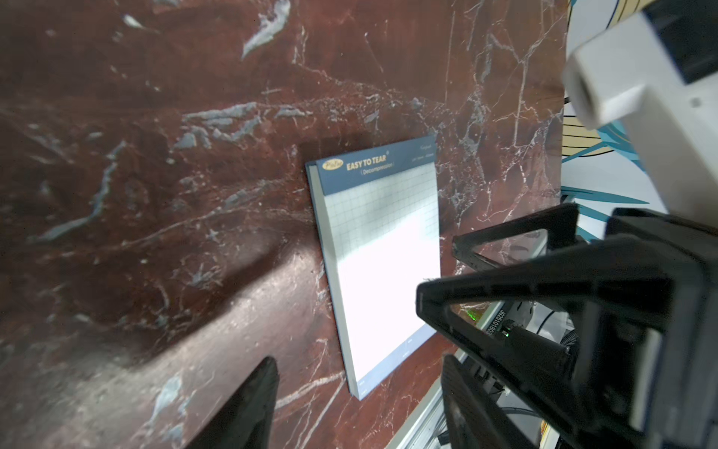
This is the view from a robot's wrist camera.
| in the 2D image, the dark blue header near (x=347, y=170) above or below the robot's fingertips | above |
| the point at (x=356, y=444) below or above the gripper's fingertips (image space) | below |
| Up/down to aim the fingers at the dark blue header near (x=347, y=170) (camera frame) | up |
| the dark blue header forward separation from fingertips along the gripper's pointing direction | 66 mm |
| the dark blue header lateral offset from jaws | left 5 mm |
